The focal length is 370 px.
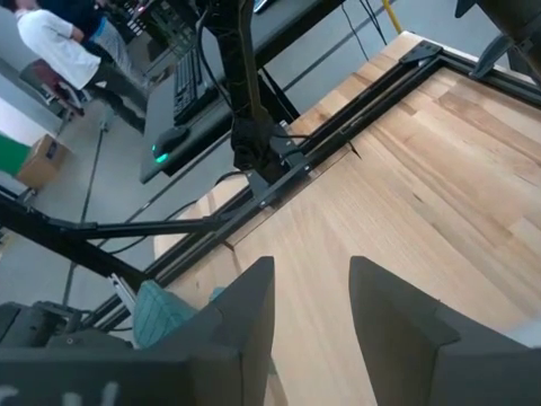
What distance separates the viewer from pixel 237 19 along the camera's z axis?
445 mm

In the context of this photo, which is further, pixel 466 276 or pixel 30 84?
pixel 30 84

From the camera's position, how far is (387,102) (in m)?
0.674

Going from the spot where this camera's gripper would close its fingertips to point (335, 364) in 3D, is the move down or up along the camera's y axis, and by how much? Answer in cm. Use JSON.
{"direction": "down", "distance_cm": 11.8}

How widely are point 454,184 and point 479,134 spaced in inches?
3.58

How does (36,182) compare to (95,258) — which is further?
(36,182)

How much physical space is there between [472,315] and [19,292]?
439.5 centimetres

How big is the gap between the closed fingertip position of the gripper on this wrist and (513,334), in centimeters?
16.0

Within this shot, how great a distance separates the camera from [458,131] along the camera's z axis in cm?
55.3

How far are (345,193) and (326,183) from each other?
1.36 inches

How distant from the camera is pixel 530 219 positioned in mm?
417

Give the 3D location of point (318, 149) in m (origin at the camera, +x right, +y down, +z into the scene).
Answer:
(0.094, -0.104, 0.704)

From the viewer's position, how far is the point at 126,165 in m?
3.887

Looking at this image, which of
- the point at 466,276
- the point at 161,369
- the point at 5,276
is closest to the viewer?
the point at 161,369

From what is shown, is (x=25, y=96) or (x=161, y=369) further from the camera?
(x=25, y=96)

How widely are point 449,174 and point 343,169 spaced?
0.190 m

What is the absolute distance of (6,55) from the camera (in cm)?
525.0

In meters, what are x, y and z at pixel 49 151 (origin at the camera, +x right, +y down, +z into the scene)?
(-3.213, -0.746, 5.368)

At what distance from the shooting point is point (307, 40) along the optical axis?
314.6cm

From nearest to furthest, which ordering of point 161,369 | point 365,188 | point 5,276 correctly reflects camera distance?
point 161,369, point 365,188, point 5,276

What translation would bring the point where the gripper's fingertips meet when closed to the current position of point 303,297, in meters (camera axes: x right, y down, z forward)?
(0.020, 0.076, 0.258)

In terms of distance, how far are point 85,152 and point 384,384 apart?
572.4 centimetres

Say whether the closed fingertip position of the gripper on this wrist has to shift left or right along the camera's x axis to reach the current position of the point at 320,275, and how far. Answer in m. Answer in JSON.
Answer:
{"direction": "right", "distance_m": 0.037}

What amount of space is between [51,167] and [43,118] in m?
0.822

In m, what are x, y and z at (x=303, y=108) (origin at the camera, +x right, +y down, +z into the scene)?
(0.238, -0.664, 2.568)

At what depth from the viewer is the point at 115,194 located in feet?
11.918

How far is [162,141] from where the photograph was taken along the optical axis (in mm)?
997
